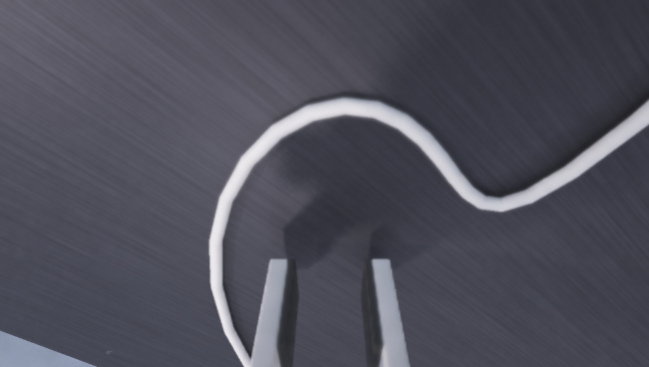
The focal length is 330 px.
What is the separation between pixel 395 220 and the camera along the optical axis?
0.108 metres

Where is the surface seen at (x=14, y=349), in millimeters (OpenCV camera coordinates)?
(-402, 218, 420)

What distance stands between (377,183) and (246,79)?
47mm

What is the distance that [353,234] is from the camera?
0.370ft

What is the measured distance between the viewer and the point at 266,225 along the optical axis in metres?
0.114

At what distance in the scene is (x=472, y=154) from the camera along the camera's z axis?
9.3 centimetres

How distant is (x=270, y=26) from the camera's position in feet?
0.262

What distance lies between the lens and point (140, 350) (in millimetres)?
167

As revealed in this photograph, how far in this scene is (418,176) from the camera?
0.323 ft

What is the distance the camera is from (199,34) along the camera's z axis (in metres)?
0.082

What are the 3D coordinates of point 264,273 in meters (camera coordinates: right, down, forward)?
(-0.023, 0.036, 0.127)

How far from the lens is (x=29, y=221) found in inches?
4.77

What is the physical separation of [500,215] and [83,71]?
128mm

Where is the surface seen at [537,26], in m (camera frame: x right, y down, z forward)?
(0.049, -0.035, 0.075)
